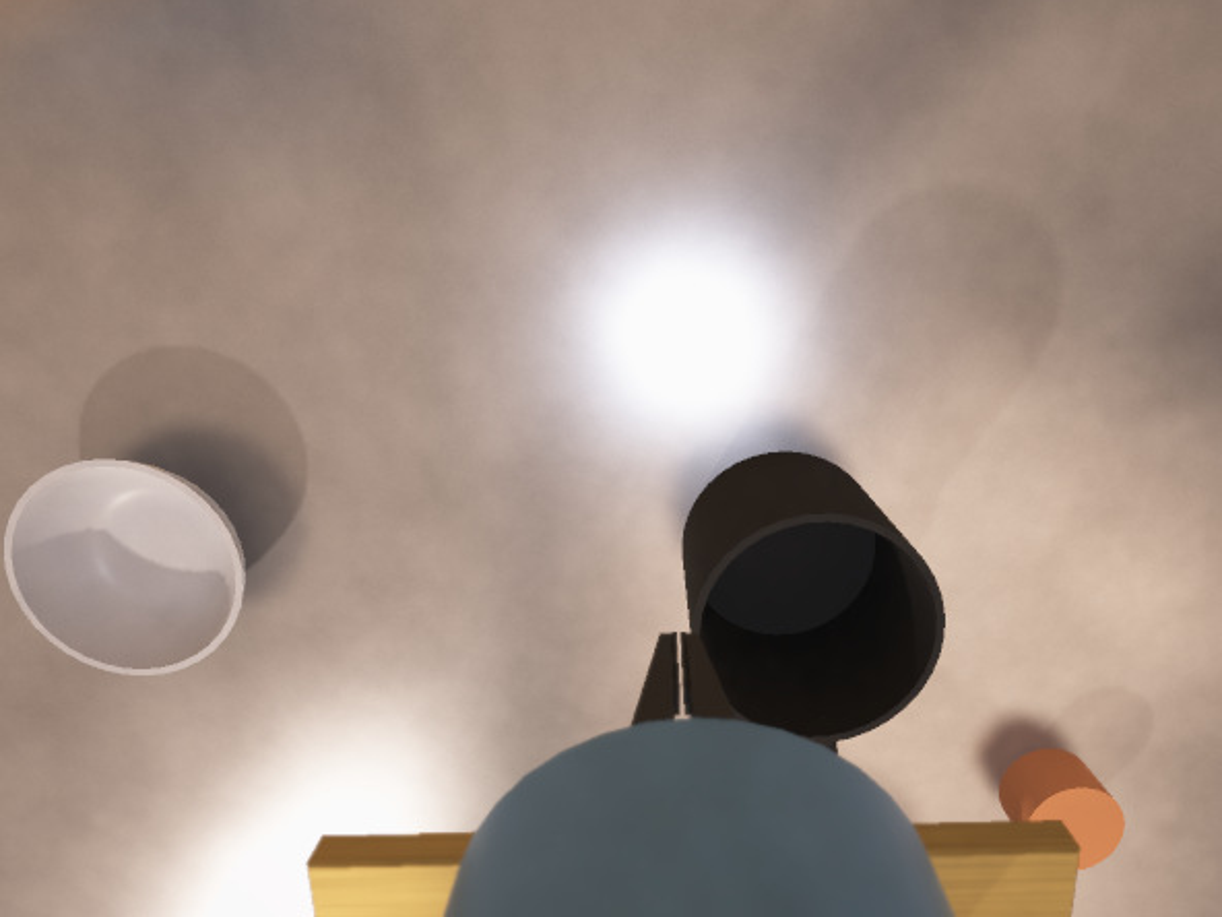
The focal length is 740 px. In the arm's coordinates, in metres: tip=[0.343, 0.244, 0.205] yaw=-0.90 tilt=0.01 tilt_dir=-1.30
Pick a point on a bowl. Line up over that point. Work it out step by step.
Bowl: pixel (124, 566)
Spot straight below the gripper: (665, 460)
Gap right in the picture ~ -0.238 m
Gap up in the picture ~ -0.043 m
Picture right, in the arm's axes = (cos(yaw), sin(yaw)) = (cos(-0.90), sin(-0.90)) = (0.622, -0.783)
Picture up, in the arm's axes = (-sin(yaw), cos(yaw)) = (0.783, 0.622)
Move = gap right * picture right + gap up * picture up = -0.238 * (0.622, -0.783) + (-0.043) * (0.783, 0.622) = (-0.182, 0.160) m
Target = tip + move = (0.343, 0.244) + (-0.182, 0.160) = (0.161, 0.404) m
Distance to move = sqrt((-0.182)**2 + 0.160**2) = 0.242 m
Lined up already (within 0.02 m)? 0.242 >= 0.02, so no
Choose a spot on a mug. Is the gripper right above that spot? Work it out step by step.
Mug: pixel (808, 599)
Spot straight below the gripper: (665, 460)
Gap right in the picture ~ 0.063 m
Gap up in the picture ~ -0.067 m
Picture right, in the arm's axes = (cos(yaw), sin(yaw)) = (cos(-0.90), sin(-0.90)) = (0.622, -0.783)
Picture up, in the arm's axes = (-sin(yaw), cos(yaw)) = (0.783, 0.622)
Move = gap right * picture right + gap up * picture up = 0.063 * (0.622, -0.783) + (-0.067) * (0.783, 0.622) = (-0.013, -0.091) m
Target = tip + move = (0.343, 0.244) + (-0.013, -0.091) = (0.330, 0.153) m
Distance to move = sqrt((-0.013)**2 + (-0.091)**2) = 0.092 m
Lined up (within 0.02 m)? 0.092 >= 0.02, so no
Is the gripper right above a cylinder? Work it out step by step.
Cylinder: pixel (1066, 798)
Spot straight below the gripper: (665, 460)
Gap right in the picture ~ 0.178 m
Gap up in the picture ~ -0.155 m
Picture right, in the arm's axes = (cos(yaw), sin(yaw)) = (cos(-0.90), sin(-0.90)) = (0.622, -0.783)
Picture up, in the arm's axes = (-sin(yaw), cos(yaw)) = (0.783, 0.622)
Move = gap right * picture right + gap up * picture up = 0.178 * (0.622, -0.783) + (-0.155) * (0.783, 0.622) = (-0.011, -0.236) m
Target = tip + move = (0.343, 0.244) + (-0.011, -0.236) = (0.332, 0.008) m
Distance to move = sqrt((-0.011)**2 + (-0.236)**2) = 0.236 m
Lined up (within 0.02 m)? 0.236 >= 0.02, so no
